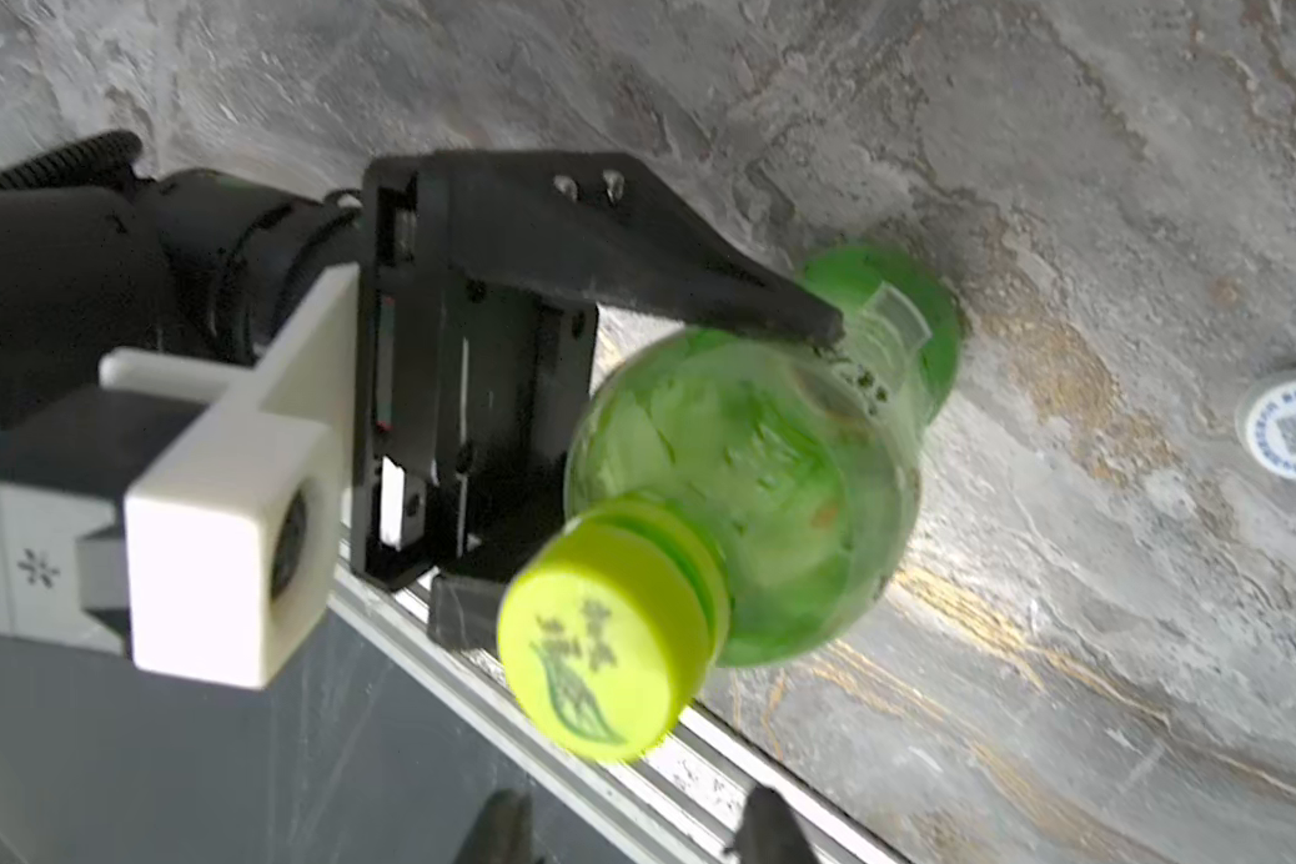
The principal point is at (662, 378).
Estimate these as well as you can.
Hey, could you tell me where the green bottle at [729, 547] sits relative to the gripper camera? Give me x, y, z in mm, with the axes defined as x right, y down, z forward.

15, 29, 141

